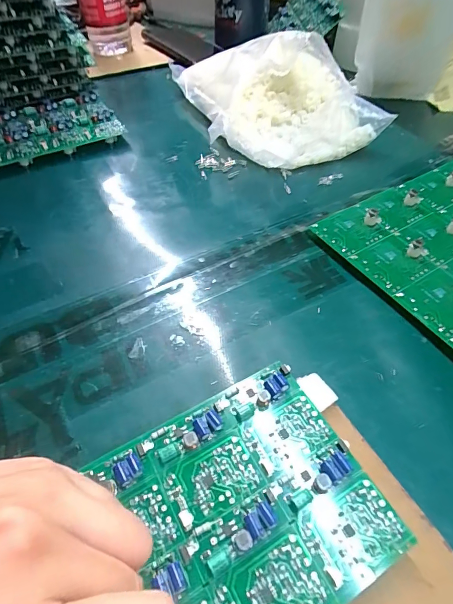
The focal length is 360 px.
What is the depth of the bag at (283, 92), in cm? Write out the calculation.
Edges: (170, 67), (396, 117)
Physical span ≈ 25.6 cm
Apparent span = √((396 - 170)² + (117 - 67)²) = 231 px
Distance = focal length · physical span / apparent span = 360 · 25.6 / 231 = 39.9 cm
